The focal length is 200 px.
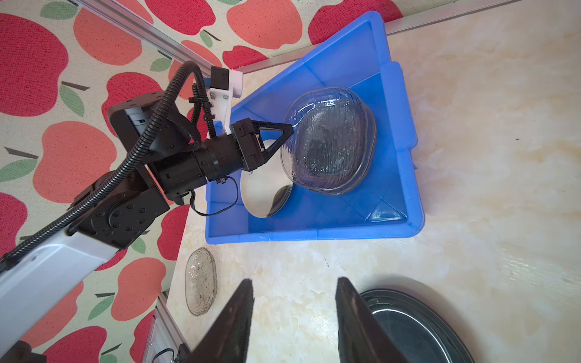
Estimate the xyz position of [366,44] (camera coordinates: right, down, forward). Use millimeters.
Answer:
(97, -163, 272)

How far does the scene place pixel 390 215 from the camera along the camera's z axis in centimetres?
27.6

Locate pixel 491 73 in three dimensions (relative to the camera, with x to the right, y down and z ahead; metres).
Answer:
(0.232, -0.110, 0.238)

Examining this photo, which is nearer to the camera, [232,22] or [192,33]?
[232,22]

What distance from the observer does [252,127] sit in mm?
281

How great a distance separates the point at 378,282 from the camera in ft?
0.908

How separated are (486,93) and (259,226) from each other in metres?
0.402

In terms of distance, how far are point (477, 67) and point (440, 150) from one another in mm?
102

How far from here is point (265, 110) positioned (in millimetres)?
394

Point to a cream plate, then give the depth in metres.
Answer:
(264, 191), 0.430 metres

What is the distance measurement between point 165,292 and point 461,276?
2.751 feet

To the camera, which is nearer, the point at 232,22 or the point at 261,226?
the point at 261,226

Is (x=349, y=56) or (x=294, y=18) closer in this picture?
(x=349, y=56)

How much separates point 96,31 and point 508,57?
804 mm

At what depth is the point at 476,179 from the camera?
23.1 centimetres

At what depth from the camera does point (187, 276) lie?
1.865 feet

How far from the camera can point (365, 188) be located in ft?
0.998

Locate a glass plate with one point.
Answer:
(201, 281)

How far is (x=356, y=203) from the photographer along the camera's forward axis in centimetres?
30.8
